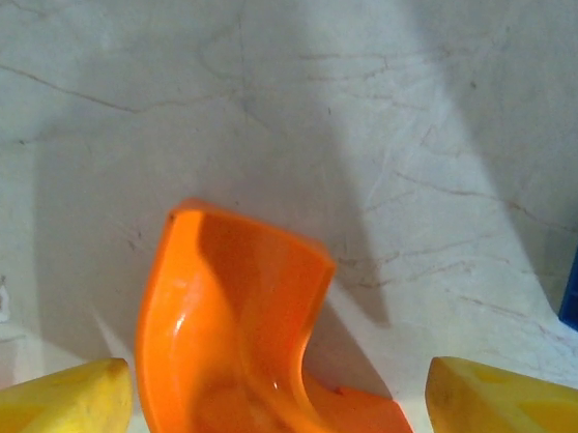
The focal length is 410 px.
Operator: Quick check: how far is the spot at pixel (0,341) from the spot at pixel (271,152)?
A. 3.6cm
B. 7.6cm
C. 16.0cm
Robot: B.
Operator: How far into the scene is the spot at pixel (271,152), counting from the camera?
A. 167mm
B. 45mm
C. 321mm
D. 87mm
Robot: D.
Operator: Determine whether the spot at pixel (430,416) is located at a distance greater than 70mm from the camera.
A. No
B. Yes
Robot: B.
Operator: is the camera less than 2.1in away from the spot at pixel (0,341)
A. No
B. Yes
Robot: A.
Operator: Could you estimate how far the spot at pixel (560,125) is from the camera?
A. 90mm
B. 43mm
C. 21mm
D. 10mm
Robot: A.
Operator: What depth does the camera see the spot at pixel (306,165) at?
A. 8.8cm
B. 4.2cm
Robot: A.
